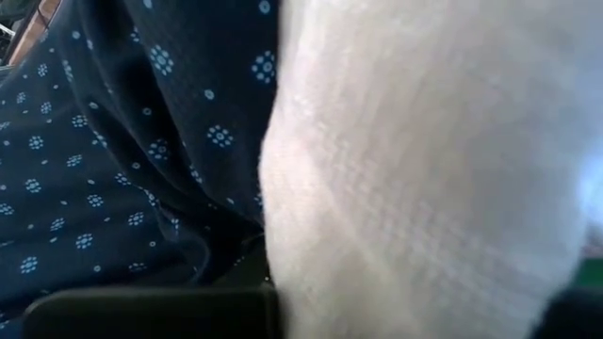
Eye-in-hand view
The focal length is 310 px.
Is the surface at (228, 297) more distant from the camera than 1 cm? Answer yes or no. Yes
